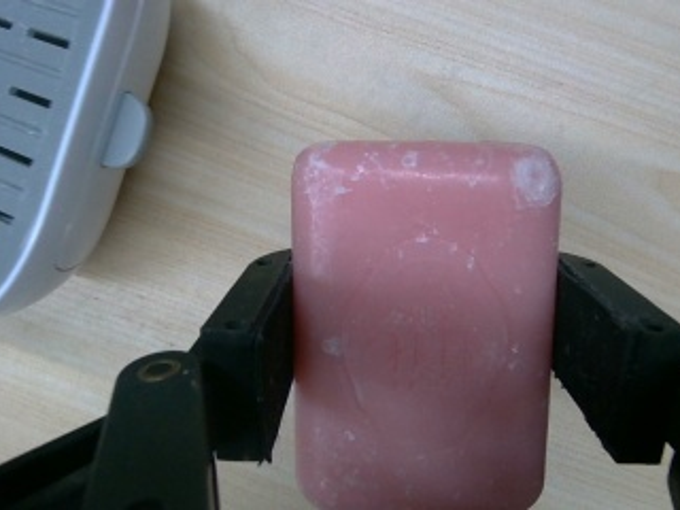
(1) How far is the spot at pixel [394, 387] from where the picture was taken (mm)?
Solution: 81 millimeters
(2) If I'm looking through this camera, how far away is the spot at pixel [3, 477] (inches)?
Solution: 2.4 inches
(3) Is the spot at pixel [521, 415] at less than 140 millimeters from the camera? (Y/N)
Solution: Y
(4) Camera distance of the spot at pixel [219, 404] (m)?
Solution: 0.073 meters
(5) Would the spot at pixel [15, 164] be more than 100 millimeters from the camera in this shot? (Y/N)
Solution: Y
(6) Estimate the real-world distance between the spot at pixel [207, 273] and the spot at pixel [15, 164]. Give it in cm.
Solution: 6.2 centimeters
